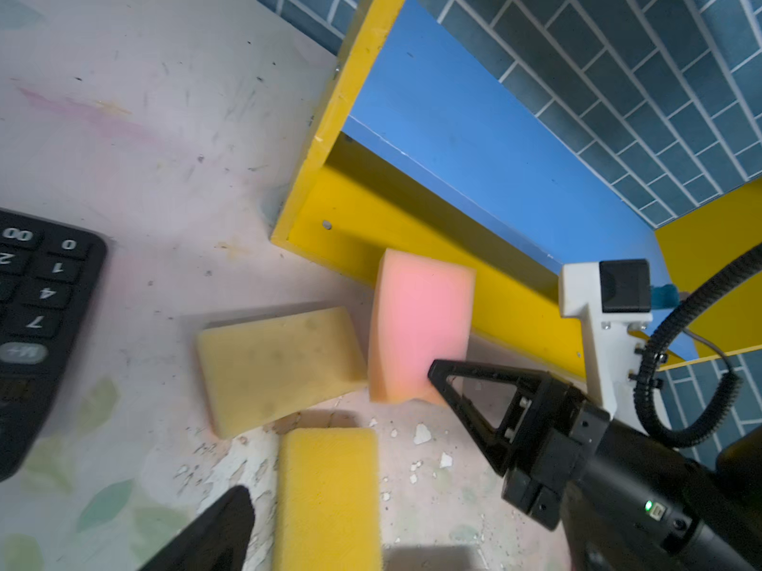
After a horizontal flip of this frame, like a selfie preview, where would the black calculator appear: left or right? right
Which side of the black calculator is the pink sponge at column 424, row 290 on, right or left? right
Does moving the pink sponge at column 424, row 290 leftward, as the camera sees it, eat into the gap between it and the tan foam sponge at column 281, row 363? yes
